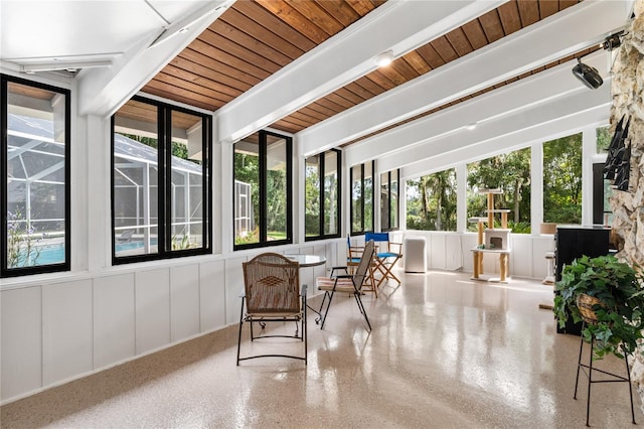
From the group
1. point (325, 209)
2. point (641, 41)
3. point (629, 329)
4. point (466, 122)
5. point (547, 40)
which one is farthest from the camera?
point (325, 209)

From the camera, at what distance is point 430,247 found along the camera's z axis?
30.5 feet

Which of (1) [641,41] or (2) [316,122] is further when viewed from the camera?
(2) [316,122]

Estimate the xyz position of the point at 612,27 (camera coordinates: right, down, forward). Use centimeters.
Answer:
(269, -173, 339)

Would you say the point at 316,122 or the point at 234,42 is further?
the point at 316,122

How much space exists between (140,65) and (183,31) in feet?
1.83

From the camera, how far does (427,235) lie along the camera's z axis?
368 inches

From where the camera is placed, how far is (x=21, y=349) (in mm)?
2758

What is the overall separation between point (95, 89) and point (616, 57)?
15.7 feet

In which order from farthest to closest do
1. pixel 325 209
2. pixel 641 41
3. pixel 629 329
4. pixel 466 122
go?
pixel 325 209
pixel 466 122
pixel 641 41
pixel 629 329

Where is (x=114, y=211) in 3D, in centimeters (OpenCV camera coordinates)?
(-203, -2, 356)

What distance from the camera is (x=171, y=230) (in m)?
4.07

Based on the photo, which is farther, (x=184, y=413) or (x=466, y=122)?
(x=466, y=122)

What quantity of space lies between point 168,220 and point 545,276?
24.4ft

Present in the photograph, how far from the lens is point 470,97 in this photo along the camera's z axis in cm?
538

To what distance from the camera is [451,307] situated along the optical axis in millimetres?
5383

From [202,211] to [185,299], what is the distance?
1077 mm

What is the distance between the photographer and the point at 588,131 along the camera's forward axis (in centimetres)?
721

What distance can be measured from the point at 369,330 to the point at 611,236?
8.85ft

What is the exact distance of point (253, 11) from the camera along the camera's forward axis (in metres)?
2.68

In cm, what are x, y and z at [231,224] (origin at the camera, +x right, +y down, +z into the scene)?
(-116, 12, 468)

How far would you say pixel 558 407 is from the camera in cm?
260

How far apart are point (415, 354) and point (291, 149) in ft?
12.3
